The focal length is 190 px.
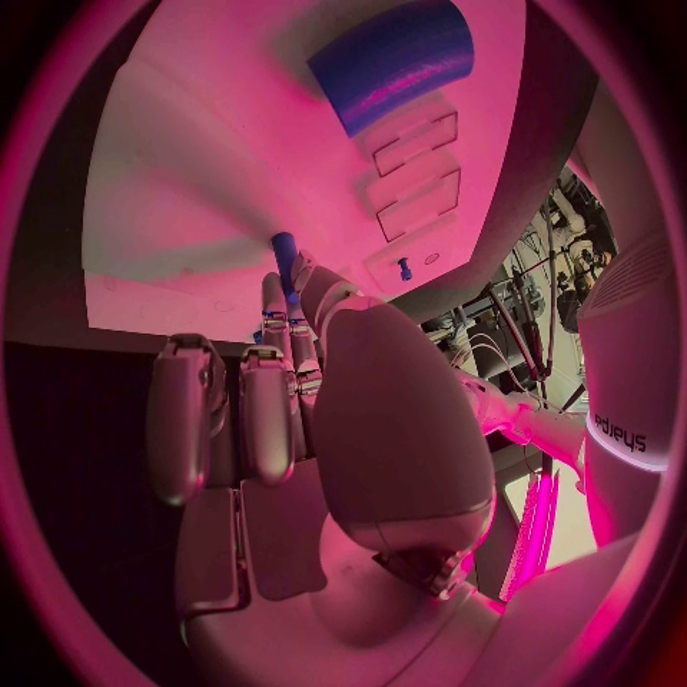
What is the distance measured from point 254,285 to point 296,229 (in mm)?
72

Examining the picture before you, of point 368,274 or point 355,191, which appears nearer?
point 355,191

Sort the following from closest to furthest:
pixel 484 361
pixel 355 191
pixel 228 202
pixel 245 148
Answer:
1. pixel 245 148
2. pixel 228 202
3. pixel 355 191
4. pixel 484 361

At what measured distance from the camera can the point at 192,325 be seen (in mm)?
196

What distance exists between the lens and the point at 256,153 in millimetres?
77

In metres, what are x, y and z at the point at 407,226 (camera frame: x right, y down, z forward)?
(0.057, -0.078, 0.144)

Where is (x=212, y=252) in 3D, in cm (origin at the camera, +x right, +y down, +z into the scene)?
(-9.6, -5.5, 12.1)

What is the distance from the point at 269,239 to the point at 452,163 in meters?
0.139

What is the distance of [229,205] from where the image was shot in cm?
9.6

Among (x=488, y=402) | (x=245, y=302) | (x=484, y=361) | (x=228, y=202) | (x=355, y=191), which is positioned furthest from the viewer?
(x=484, y=361)

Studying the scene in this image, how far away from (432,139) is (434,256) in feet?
0.551

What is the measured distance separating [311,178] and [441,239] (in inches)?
6.70

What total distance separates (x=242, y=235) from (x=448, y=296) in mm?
518

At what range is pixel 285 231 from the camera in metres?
0.134

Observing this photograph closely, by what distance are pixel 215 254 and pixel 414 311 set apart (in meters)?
0.475

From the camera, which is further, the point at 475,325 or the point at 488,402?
the point at 475,325

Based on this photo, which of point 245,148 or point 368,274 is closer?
point 245,148

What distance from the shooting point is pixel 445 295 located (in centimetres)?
45.7

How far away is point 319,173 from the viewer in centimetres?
10.1

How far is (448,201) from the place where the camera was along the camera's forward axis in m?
0.121

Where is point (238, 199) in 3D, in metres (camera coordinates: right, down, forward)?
(-0.062, -0.070, 0.096)

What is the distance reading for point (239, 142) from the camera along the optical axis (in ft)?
0.224

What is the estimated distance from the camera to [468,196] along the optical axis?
14.5 centimetres
